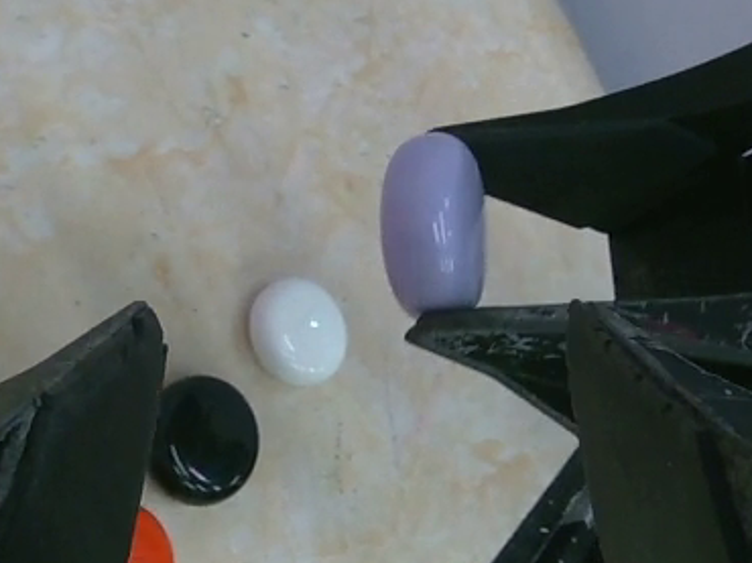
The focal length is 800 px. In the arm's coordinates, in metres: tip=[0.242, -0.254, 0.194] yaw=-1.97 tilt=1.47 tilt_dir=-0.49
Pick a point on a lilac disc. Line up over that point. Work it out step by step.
Lilac disc: at (429, 210)
Spot straight below the gripper: (19, 494)
Offset right in the picture: about 0.023 m
Offset up in the picture: about 0.038 m
Picture right, in the arm's axes = (cos(yaw), sin(yaw)) = (cos(-1.97), sin(-1.97)) = (-0.389, -0.921)
Picture up, in the arm's axes = (-sin(yaw), cos(yaw)) = (0.921, -0.389)
Move = offset right * picture right + offset up * picture up = 0.023 * (-0.389, -0.921) + 0.038 * (0.921, -0.389) = (0.026, -0.036) m
Goal = tip + move = (0.242, -0.254) + (0.026, -0.036) = (0.268, -0.290) m
Distance to move = sqrt(0.026^2 + (-0.036)^2) = 0.044 m
Already lined up (within 0.02 m)? 0.044 >= 0.02, so no
